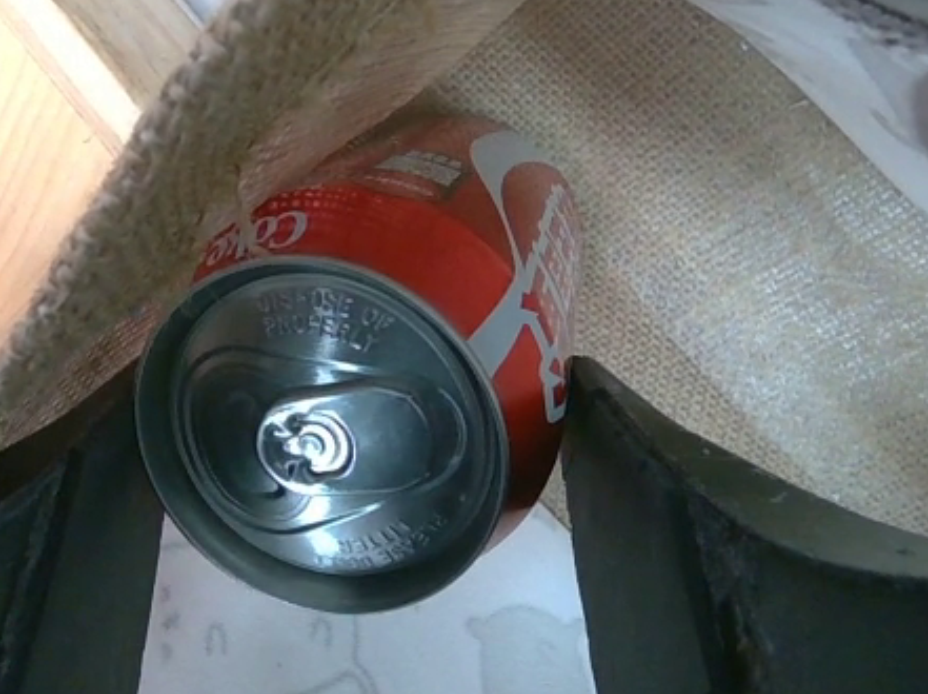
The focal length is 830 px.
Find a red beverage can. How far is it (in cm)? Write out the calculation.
Position in the image: (352, 379)
Endpoints: (264, 202), (501, 534)
Size in pixels = sqrt((501 - 264)^2 + (534 - 202)^2) = 408 px
Real size: about 5.6 cm
Depth = focal length * real size / size in pixels = 830 * 5.6 / 408 = 11.4 cm
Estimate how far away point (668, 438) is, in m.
0.10
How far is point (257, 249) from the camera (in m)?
0.11
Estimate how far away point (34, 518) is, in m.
0.09
